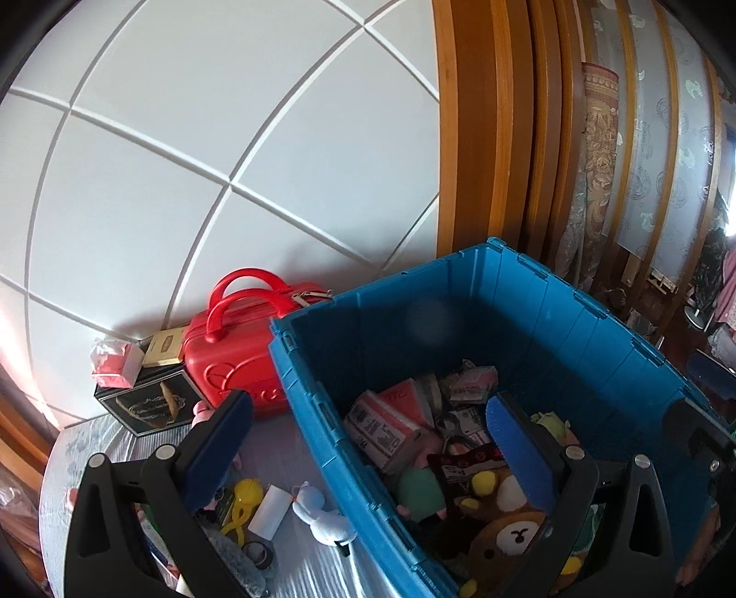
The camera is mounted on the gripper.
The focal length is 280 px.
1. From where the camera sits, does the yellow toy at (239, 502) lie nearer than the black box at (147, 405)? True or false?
true
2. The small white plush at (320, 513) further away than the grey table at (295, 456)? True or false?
false
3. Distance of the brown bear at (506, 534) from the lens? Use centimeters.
Estimated at 21.3 centimeters.
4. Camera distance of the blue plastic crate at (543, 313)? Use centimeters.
Close to 41.0 centimeters.
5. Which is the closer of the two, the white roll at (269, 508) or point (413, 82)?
The nearer one is the white roll at (269, 508).
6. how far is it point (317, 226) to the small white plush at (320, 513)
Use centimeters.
Straight line: 55.2 centimeters.
